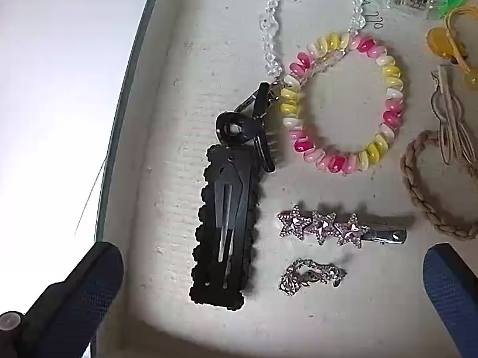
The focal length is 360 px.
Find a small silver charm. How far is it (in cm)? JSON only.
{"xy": [318, 273], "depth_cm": 16.8}
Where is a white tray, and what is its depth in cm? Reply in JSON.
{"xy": [367, 347], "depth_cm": 15.9}
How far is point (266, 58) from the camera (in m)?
0.190
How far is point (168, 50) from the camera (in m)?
0.199
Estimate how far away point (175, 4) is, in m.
0.198
